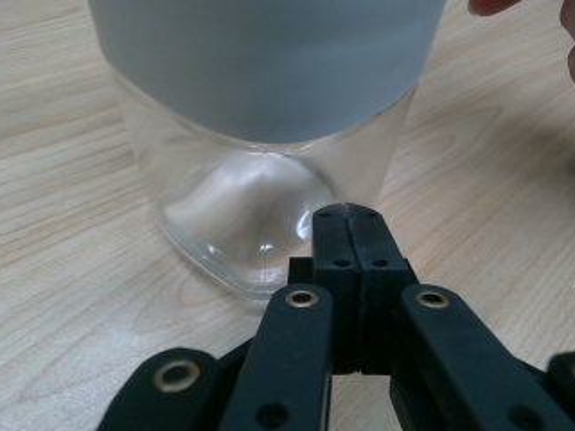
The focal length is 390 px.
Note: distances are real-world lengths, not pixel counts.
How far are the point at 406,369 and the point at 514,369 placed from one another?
22 millimetres

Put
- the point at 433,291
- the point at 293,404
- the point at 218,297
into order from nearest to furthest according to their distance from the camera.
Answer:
the point at 293,404 < the point at 433,291 < the point at 218,297

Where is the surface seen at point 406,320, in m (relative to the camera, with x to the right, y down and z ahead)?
(0.022, 0.019, 0.069)

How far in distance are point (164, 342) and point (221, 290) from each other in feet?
0.141

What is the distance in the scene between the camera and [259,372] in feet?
0.181

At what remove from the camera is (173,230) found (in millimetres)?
208

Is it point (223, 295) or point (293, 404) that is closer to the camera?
point (293, 404)

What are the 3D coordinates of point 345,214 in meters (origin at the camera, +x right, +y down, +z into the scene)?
(0.019, 0.000, 0.126)

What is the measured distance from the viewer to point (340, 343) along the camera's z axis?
85 mm

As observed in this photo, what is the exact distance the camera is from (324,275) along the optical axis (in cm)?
8.3

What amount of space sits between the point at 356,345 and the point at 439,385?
0.030 m

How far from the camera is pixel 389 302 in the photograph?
3.24 inches

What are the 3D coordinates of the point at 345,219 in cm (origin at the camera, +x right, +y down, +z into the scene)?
(1.8, 0.1, 12.1)

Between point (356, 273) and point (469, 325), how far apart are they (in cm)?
2.5

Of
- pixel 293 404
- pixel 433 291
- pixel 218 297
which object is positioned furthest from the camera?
pixel 218 297

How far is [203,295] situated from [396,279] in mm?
126

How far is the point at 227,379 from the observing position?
2.47 inches

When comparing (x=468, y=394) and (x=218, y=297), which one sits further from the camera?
(x=218, y=297)

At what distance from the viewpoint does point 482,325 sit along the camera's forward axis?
0.064 meters

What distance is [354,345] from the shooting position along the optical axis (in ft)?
0.280

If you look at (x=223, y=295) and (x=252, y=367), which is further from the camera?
(x=223, y=295)

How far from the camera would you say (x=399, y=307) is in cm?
7.4

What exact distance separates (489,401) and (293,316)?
0.033m
